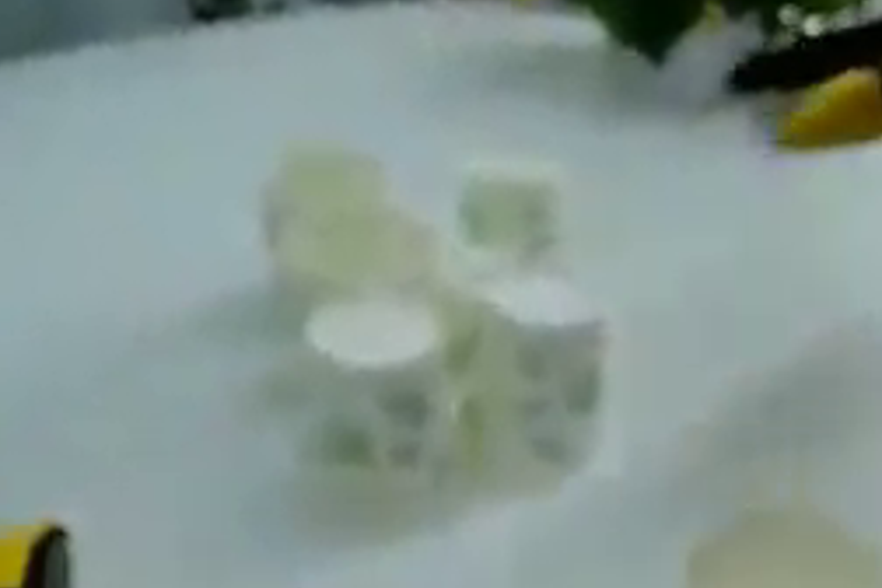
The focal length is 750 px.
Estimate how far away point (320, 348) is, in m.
0.26
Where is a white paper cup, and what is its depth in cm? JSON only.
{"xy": [379, 421], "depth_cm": 26.6}
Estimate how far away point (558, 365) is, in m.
0.29
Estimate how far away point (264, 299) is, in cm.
43.5
